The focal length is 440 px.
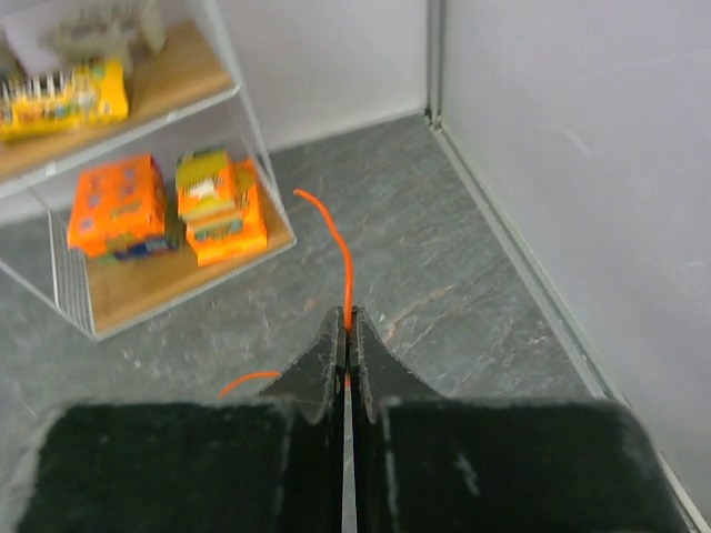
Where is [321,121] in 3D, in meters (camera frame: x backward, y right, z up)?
(-0.774, -0.057, 0.260)

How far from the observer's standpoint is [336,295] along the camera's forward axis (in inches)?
22.36

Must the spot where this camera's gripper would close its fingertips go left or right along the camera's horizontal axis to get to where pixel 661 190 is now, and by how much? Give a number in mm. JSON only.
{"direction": "right", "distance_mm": 259}

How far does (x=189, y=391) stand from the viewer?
51.4 cm

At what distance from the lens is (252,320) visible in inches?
22.11

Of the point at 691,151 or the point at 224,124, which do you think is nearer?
the point at 691,151

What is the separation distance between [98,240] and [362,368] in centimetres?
54.2

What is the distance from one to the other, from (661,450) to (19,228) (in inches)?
38.00

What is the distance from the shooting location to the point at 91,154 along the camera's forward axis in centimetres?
41.2

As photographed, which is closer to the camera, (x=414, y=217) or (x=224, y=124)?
(x=414, y=217)

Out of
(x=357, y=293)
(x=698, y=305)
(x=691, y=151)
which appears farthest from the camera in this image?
(x=357, y=293)

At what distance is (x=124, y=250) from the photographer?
60.7 cm

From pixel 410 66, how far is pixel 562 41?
1.167ft

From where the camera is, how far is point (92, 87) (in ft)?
1.344

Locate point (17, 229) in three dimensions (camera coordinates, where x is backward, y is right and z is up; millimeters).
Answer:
(-727, -569, 64)

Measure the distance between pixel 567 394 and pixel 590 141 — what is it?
26.2 centimetres

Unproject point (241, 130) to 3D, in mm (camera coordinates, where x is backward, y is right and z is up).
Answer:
(-748, -193, 236)

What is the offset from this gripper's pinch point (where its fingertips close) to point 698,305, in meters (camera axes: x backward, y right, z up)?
(-0.204, 0.286, -0.014)

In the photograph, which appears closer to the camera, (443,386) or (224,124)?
(443,386)

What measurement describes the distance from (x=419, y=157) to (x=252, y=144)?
0.295m

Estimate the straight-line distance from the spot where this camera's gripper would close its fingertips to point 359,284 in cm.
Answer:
42.5

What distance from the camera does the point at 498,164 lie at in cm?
63.3

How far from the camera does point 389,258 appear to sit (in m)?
0.593

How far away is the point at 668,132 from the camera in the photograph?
0.337 m

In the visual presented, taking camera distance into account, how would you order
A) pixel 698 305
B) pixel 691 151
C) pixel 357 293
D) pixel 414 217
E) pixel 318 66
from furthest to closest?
pixel 318 66
pixel 414 217
pixel 357 293
pixel 698 305
pixel 691 151

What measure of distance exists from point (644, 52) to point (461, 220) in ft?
1.011

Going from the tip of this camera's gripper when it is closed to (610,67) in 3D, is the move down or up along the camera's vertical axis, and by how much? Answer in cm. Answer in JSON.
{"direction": "up", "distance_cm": 19.3}
